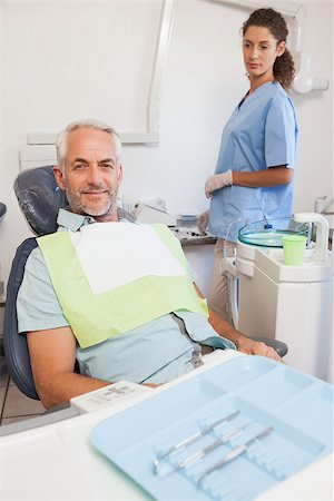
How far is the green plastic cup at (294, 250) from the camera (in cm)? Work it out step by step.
Edge pixels: (294, 234), (294, 265)
Actual size ≈ 8.2 cm
Apparent size = 265 - 234 = 31 px
Focal length ≈ 480 px
Distance from the camera = focal length × actual size / apparent size = 480 × 8.2 / 31 = 127.0 cm
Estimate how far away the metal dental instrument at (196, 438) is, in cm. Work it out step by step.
Edge pixels: (153, 470), (238, 410)
Actual size ≈ 14.2 cm
Apparent size = √((238 - 153)² + (470 - 410)²) = 104 px
Distance from the camera = focal length × actual size / apparent size = 480 × 14.2 / 104 = 65.5 cm
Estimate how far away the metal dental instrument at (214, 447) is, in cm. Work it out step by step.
Edge pixels: (177, 469), (249, 423)
Actual size ≈ 11.2 cm
Apparent size = √((249 - 177)² + (469 - 423)²) = 85 px
Distance from the camera = focal length × actual size / apparent size = 480 × 11.2 / 85 = 63.2 cm
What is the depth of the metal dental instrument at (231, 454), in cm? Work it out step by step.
Edge pixels: (197, 482), (271, 427)
Actual size ≈ 12.0 cm
Apparent size = √((271 - 197)² + (482 - 427)²) = 92 px
Distance from the camera = focal length × actual size / apparent size = 480 × 12.0 / 92 = 62.6 cm
